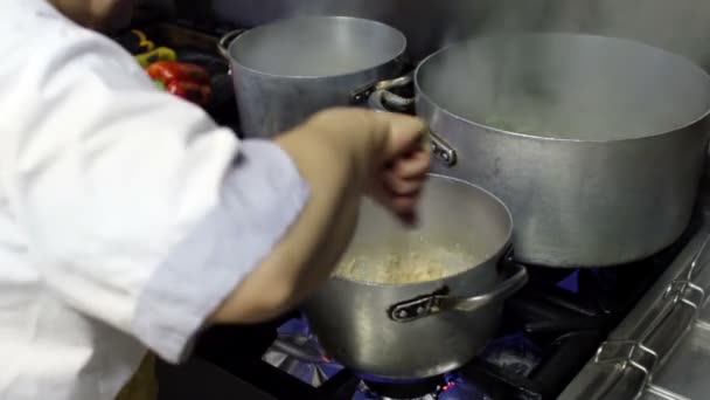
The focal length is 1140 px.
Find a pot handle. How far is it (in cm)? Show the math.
Position in the image: (457, 302)
Endpoints: (389, 317), (527, 282)
Apparent size = sqrt((527 - 389)^2 + (317 - 282)^2) = 142 px
Actual size: about 14.4 cm
Depth = focal length * actual size / apparent size = 1140 * 14.4 / 142 = 115.6 cm
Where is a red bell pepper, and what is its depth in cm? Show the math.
Position in the image: (178, 73)
Endpoints: (146, 68), (209, 77)
Apparent size = sqrt((209 - 146)^2 + (77 - 68)^2) = 64 px
Actual size: about 10.2 cm
Depth = focal length * actual size / apparent size = 1140 * 10.2 / 64 = 181.7 cm
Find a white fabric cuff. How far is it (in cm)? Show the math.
Position in the image: (221, 248)
Endpoints: (148, 346), (289, 157)
Apparent size = sqrt((289 - 148)^2 + (346 - 157)^2) = 236 px
Actual size: about 18.3 cm
Depth = focal length * actual size / apparent size = 1140 * 18.3 / 236 = 88.4 cm
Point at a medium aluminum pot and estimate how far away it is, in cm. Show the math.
Position in the image: (422, 302)
Endpoints: (335, 358), (506, 208)
Apparent size = sqrt((506 - 335)^2 + (358 - 208)^2) = 227 px
Actual size: about 24.4 cm
Depth = focal length * actual size / apparent size = 1140 * 24.4 / 227 = 122.5 cm
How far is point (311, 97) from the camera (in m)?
1.51
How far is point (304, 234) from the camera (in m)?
0.91
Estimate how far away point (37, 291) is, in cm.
97.1
